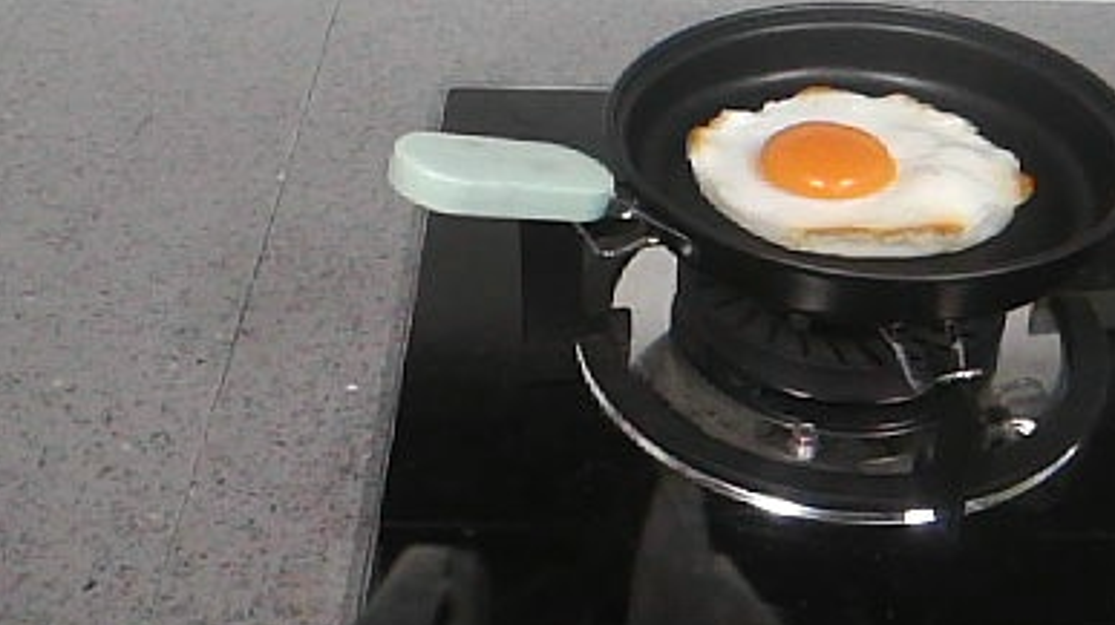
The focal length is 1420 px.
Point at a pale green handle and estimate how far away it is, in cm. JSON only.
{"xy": [456, 174], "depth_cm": 36.1}
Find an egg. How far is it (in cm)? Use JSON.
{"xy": [828, 171], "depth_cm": 43.5}
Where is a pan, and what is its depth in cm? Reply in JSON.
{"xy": [1032, 99], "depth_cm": 46.5}
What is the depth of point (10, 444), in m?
0.451
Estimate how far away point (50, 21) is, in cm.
65.9
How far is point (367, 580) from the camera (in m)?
0.409
